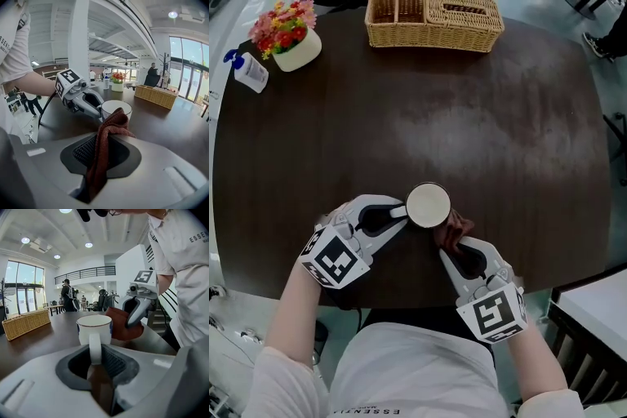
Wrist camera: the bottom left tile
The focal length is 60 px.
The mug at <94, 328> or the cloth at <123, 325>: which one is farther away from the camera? The cloth.
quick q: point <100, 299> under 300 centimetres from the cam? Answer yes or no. Yes.
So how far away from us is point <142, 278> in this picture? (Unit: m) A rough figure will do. ~0.17 metres.
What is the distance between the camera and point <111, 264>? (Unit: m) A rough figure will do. ~3.99 metres.
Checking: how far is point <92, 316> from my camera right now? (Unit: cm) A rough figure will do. ~15 centimetres.
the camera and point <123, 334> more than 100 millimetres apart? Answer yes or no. Yes.
